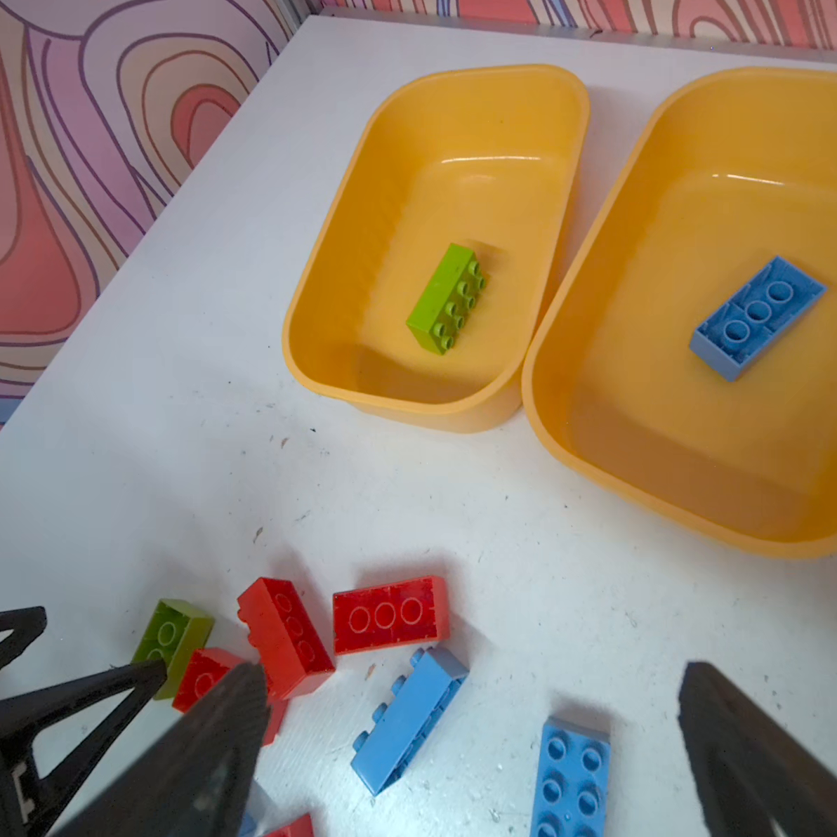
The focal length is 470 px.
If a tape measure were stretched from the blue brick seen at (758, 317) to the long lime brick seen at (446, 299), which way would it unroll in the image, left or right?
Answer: left
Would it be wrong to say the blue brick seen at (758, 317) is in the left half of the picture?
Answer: yes
